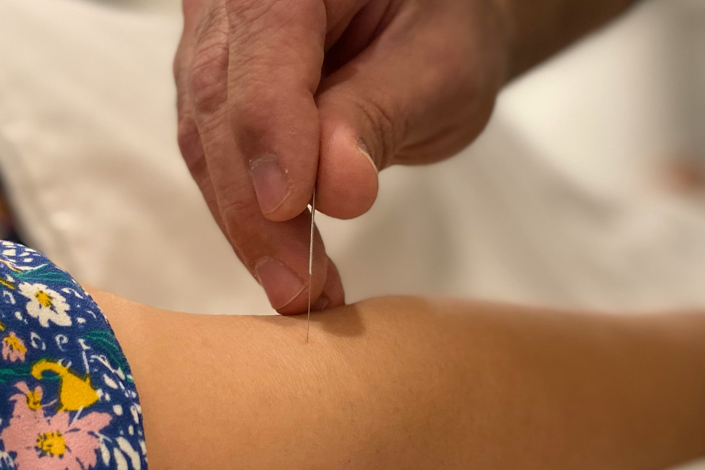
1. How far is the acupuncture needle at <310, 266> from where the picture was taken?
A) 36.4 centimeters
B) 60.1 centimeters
A
